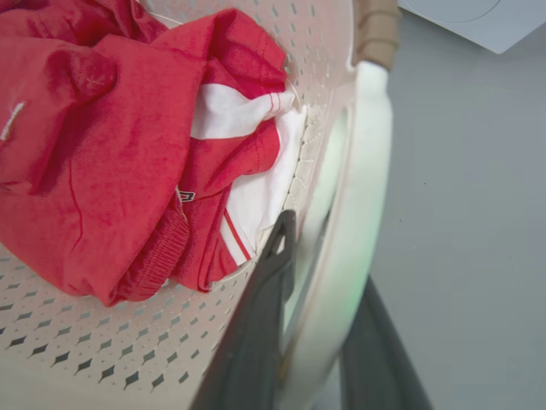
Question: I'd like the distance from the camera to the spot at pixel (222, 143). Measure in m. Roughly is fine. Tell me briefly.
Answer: 0.21 m or so.

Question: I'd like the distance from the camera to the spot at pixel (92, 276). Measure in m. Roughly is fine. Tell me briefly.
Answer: 0.19 m or so.

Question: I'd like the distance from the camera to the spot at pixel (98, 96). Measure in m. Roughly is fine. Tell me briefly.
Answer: 0.20 m or so.

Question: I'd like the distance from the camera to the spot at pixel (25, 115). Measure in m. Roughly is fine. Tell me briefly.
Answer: 0.18 m or so.

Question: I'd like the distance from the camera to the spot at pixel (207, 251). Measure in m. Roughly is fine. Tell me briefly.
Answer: 0.22 m or so.

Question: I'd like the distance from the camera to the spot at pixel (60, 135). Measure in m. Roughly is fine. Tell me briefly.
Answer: 0.20 m or so.

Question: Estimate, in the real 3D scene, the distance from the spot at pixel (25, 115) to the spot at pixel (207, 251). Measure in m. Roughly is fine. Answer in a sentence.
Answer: It comes to 0.14 m.

